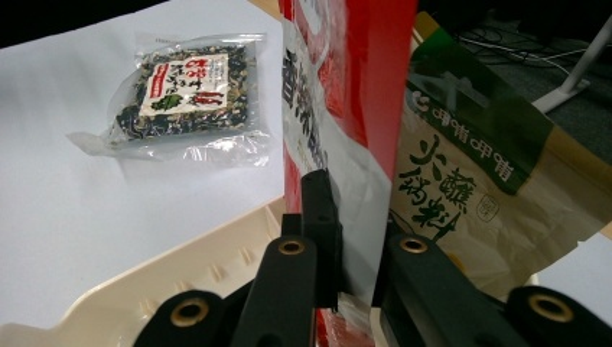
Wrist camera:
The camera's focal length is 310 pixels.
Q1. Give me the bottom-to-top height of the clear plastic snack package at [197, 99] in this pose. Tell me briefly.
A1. Its top is 19 mm up.

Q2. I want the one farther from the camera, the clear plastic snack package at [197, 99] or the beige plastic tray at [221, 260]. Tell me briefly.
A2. The clear plastic snack package is the farther one.

